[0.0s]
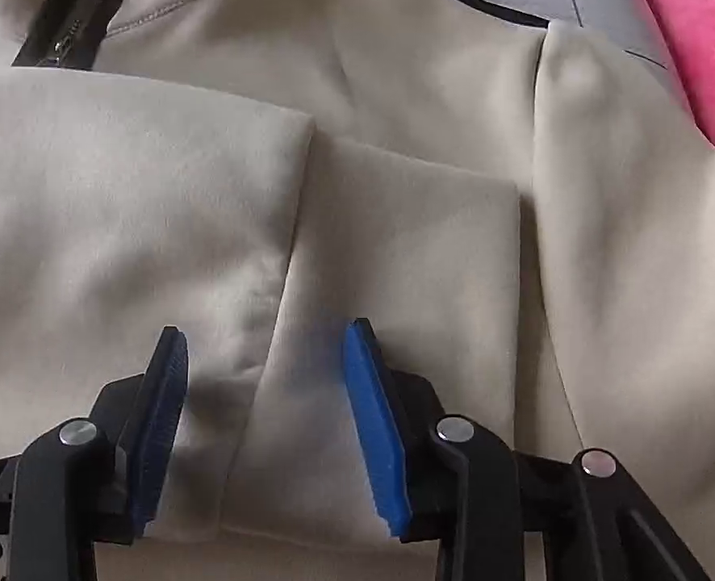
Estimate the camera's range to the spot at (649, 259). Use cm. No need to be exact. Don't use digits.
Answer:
thirteen centimetres
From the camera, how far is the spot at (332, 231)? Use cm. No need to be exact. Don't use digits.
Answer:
thirteen centimetres
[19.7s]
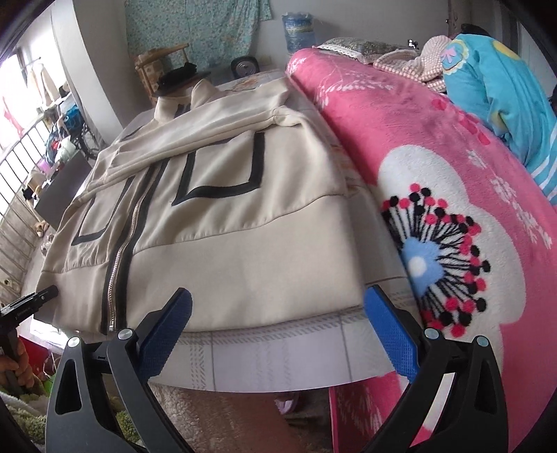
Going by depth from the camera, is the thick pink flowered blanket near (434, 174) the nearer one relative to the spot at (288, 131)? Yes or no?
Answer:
yes
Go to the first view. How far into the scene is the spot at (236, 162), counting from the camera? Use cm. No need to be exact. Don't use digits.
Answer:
thirteen centimetres
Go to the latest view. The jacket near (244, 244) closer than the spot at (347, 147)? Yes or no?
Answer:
yes
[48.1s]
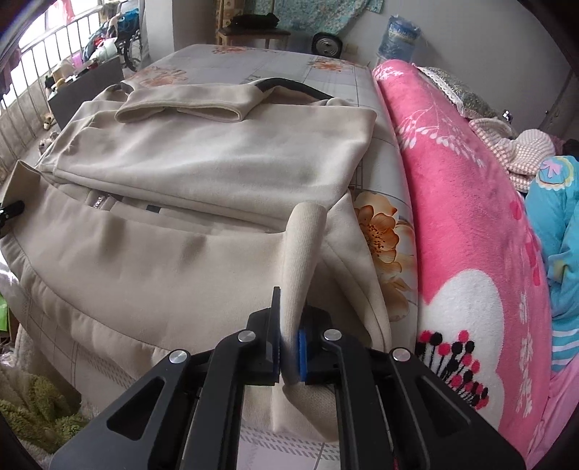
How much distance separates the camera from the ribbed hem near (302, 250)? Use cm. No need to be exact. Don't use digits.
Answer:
ten centimetres
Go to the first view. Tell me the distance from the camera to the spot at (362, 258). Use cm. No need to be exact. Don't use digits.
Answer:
thirteen centimetres
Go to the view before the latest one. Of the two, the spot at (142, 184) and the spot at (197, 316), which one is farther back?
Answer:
the spot at (142, 184)
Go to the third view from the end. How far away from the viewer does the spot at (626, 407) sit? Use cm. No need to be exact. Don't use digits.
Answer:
eleven centimetres
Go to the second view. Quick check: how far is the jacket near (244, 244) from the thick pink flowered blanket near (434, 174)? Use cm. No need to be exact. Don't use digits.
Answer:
nineteen centimetres
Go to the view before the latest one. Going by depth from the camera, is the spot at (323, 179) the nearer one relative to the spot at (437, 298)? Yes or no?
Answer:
no
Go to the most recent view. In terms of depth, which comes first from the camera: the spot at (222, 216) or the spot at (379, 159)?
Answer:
the spot at (222, 216)
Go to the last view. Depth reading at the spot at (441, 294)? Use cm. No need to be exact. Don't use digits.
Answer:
fifteen centimetres
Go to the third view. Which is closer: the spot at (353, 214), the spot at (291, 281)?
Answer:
the spot at (291, 281)
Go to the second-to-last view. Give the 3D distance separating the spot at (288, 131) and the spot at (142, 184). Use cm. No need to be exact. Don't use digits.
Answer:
twenty-four centimetres
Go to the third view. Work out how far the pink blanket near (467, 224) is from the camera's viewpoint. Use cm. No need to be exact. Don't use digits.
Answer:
seventeen centimetres
